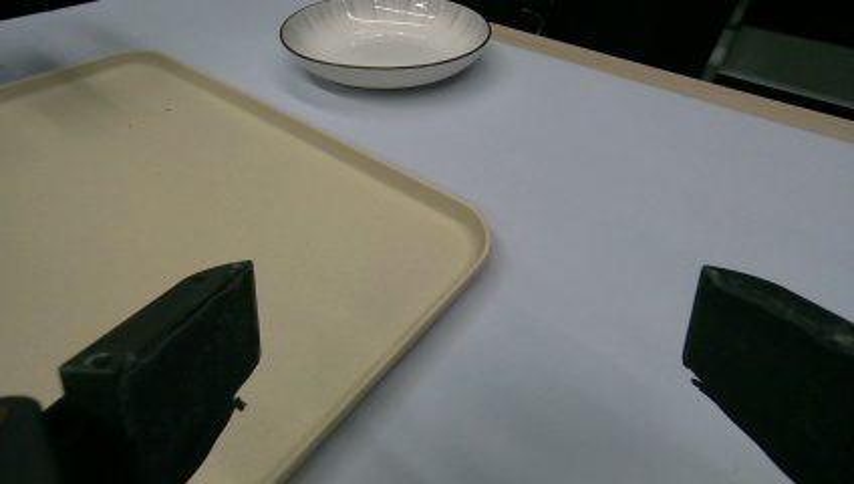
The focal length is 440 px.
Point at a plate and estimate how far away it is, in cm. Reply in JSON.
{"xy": [381, 45], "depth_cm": 41.3}
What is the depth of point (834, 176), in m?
0.29
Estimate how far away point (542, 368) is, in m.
0.19
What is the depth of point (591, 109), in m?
0.34
